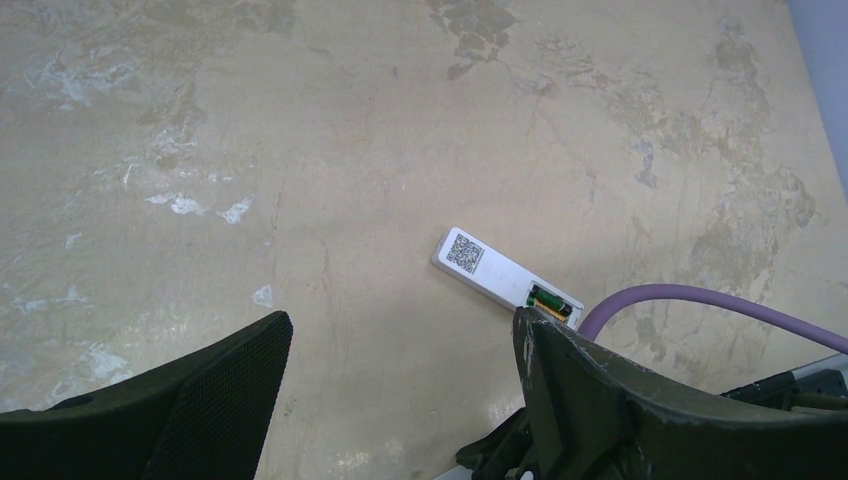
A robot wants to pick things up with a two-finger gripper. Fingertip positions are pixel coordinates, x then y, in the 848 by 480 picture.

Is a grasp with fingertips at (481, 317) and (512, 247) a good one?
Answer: Yes

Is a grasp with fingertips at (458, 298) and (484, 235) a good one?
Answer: Yes

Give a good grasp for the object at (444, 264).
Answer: [[492, 313], [516, 259]]

